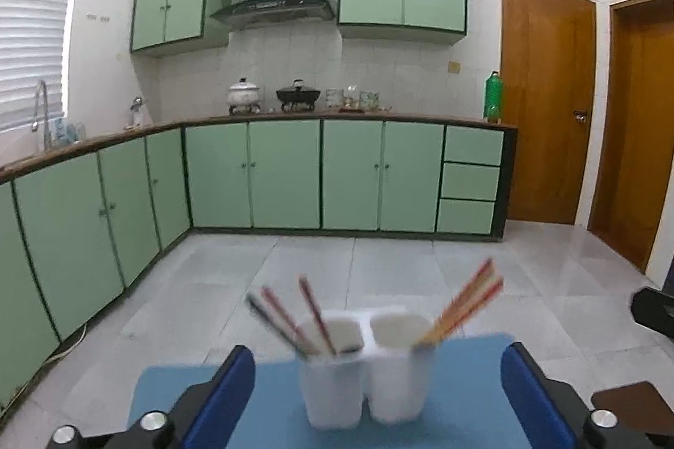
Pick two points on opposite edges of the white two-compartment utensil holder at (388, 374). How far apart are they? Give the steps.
Physical size ~ 13.7 cm
Edge pixels: (299, 372), (432, 363)
Size in pixels = sqrt((432 - 299)**2 + (372 - 363)**2) = 133 px
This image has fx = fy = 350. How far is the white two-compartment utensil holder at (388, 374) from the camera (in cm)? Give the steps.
Depth = focal length * physical size / size in pixels = 350 * 13.7 / 133 = 36.1 cm
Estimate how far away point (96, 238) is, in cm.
119.9
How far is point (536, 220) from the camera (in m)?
2.82
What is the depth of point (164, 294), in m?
1.50
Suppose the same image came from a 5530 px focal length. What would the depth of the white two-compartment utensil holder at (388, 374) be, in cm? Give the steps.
Depth = focal length * physical size / size in pixels = 5530 * 13.7 / 133 = 569.6 cm
